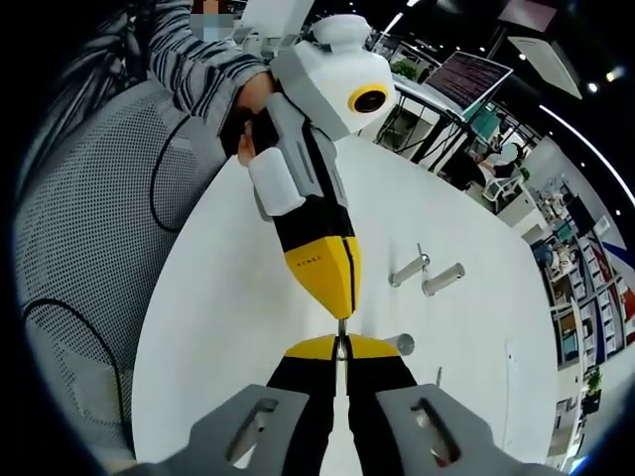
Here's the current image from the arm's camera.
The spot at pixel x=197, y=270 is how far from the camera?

approximately 180 mm

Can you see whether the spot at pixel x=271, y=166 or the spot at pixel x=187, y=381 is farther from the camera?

the spot at pixel x=187, y=381

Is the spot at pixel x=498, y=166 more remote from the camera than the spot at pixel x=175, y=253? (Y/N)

Y

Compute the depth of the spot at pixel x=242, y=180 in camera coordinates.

approximately 261 mm

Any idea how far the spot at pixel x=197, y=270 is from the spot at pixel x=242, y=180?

approximately 139 mm

